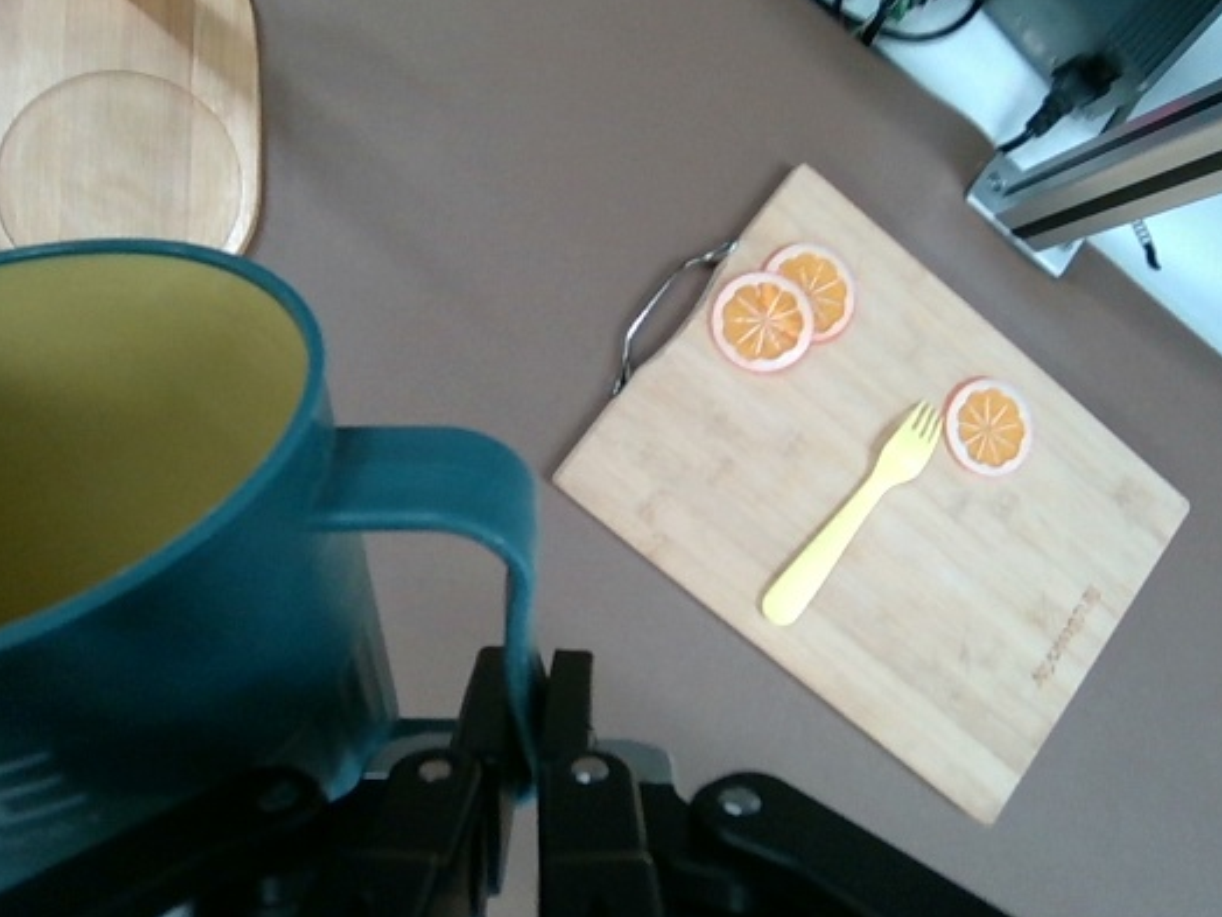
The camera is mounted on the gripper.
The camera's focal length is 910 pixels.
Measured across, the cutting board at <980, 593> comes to 12.8 in.
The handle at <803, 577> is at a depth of 19.9 in.
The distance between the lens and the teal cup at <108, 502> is 6.6 in.
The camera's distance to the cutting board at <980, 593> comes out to 21.0 in.
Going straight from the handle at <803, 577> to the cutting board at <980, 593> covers 4.5 in.
